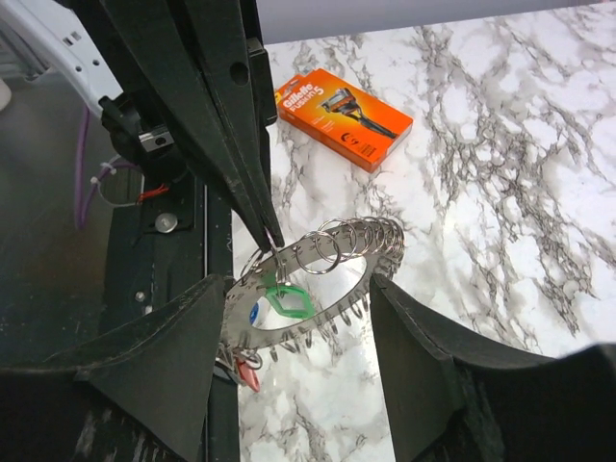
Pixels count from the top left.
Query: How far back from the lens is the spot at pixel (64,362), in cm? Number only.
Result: 6.9
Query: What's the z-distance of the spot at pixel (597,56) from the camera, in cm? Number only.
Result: 60.8
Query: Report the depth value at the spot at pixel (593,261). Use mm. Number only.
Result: 452
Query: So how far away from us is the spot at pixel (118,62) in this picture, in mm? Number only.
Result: 161
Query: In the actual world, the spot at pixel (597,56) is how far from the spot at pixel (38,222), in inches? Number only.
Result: 35.0
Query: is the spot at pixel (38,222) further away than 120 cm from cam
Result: no
